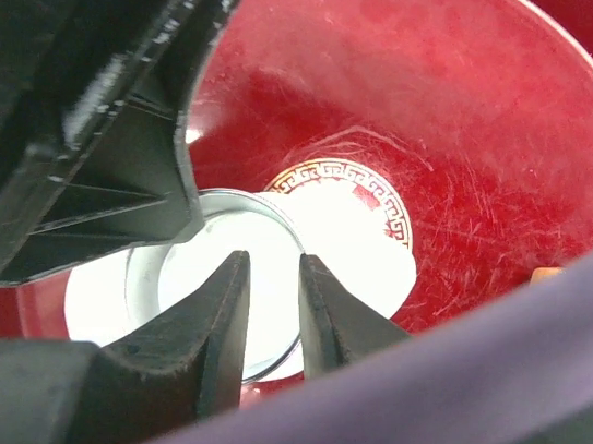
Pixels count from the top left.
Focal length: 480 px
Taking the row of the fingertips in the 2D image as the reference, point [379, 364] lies below it.
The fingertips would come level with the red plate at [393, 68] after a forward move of 10.6cm.
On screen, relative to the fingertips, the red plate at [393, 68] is higher.
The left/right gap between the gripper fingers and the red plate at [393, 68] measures 5.4cm right.
